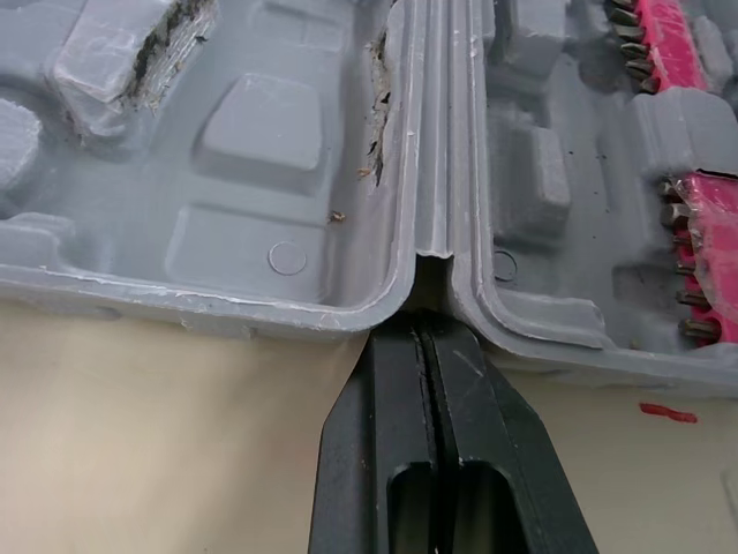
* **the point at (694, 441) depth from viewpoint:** 4.1 inches
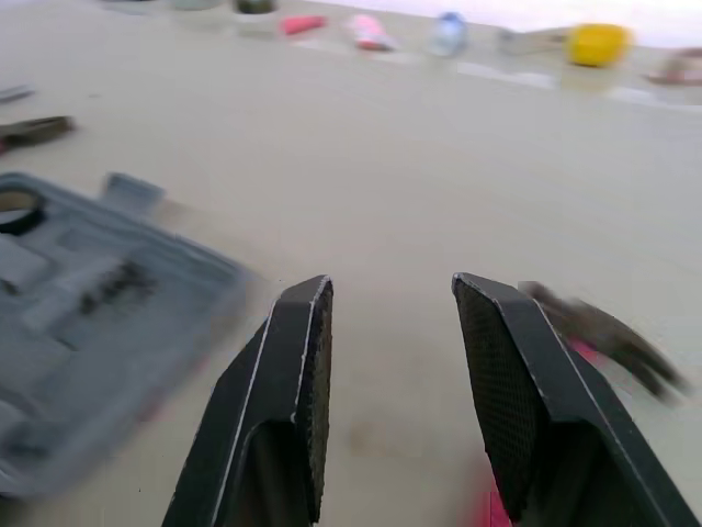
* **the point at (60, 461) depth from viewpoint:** 5.6 inches
